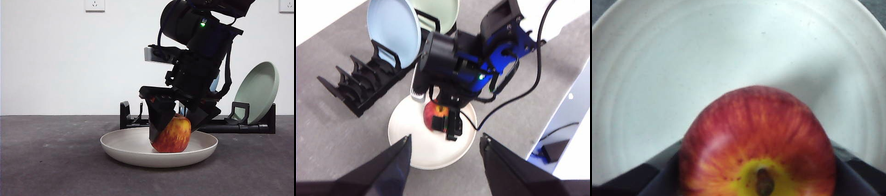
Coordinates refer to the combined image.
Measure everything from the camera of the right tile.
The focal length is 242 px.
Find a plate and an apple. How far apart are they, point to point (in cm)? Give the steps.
Plate: at (686, 47), depth: about 16.9 cm
Apple: at (757, 154), depth: about 8.9 cm
Gap in the image plane: about 7.3 cm
Depth gap = 16.9 - 8.9 = 8.0 cm
Distance = sqrt(gap in the image plane^2 + depth gap^2) = sqrt(7.3^2 + 8.0^2) = 10.8 cm
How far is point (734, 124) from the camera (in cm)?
8.9
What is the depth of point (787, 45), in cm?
16.8
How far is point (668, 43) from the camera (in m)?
0.17
